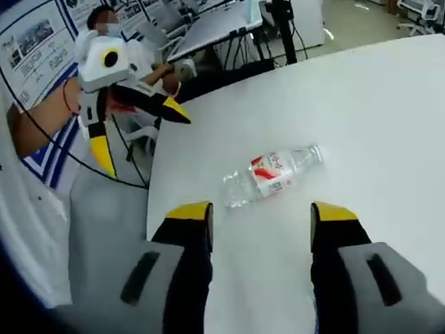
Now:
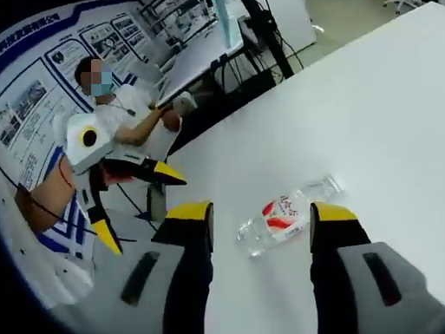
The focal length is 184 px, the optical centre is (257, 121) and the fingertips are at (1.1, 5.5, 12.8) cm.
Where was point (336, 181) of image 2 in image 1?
[320, 150]
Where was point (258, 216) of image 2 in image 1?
[245, 169]
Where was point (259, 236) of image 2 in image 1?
[245, 184]
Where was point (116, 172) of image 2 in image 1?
[122, 101]
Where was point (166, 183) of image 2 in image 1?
[166, 124]
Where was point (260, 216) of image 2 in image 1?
[247, 168]
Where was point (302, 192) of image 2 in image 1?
[289, 152]
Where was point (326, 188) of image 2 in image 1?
[309, 154]
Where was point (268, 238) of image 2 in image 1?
[252, 189]
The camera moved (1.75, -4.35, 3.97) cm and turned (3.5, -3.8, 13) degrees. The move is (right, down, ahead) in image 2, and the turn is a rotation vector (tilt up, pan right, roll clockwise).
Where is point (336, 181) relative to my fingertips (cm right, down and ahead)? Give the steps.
Match in image 1: (320, 150)
Lens distortion: too large to triangulate
Estimated depth ≈ 24.8 cm
Right of the camera ≈ 11.8 cm
Down from the camera ≈ 9.0 cm
From the fingertips = (right, down, depth) - fingertips = (11.8, 9.0, 24.8) - (1.1, 5.5, 12.8) = (10.7, 3.5, 12.0) cm
Between the fingers? no
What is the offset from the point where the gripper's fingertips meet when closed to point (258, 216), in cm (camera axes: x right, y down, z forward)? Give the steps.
Match in image 1: (245, 169)
Lens distortion: too large to triangulate
Estimated depth ≈ 23.4 cm
Right of the camera ≈ 0.2 cm
Down from the camera ≈ 13.4 cm
From the fingertips = (right, down, depth) - fingertips = (0.2, 13.4, 23.4) - (1.1, 5.5, 12.8) = (-0.9, 7.9, 10.6) cm
Between the fingers? no
